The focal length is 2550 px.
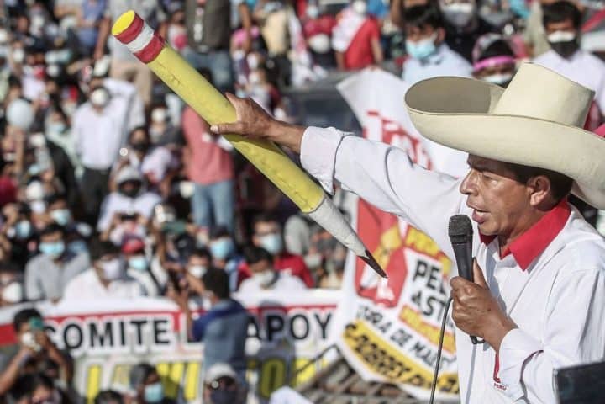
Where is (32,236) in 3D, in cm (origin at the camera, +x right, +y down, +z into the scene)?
(-238, 30, 2253)

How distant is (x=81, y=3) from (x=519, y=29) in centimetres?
963

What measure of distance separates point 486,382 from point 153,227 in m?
13.7

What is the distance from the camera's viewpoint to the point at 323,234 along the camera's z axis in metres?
20.6

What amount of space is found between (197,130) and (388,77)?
261 inches

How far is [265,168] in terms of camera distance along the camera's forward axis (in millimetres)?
8445

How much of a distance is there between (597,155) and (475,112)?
126cm

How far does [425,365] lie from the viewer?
1496 cm

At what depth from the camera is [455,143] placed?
286 inches

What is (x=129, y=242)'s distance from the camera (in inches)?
801

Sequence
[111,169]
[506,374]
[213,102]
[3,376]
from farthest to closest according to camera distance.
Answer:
[111,169], [3,376], [213,102], [506,374]

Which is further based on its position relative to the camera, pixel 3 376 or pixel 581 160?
pixel 3 376

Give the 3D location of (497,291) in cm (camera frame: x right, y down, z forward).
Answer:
(58, 27, 760)

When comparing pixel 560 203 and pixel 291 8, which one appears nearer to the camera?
pixel 560 203

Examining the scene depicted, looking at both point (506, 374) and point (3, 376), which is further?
point (3, 376)

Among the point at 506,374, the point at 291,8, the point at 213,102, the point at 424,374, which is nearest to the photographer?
the point at 506,374

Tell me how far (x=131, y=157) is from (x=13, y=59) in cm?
656

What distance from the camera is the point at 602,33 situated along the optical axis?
21.7 metres

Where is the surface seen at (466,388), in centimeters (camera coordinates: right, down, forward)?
(51, 57, 787)

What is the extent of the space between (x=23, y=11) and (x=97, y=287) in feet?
42.8

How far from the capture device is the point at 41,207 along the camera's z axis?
77.6ft

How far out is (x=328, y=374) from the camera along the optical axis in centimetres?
1612

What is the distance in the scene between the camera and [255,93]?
2367cm
